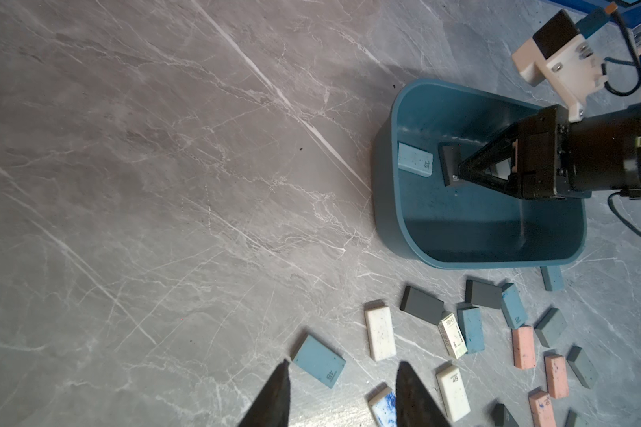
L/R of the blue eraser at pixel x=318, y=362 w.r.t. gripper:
Left.
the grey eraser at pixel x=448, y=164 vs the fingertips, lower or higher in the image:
Higher.
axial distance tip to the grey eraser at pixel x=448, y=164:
24 centimeters.
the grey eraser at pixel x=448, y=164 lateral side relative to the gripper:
Right.
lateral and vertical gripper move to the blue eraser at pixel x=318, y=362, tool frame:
Left: 2 centimeters, then down: 12 centimeters.
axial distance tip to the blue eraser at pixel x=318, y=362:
10 centimeters.
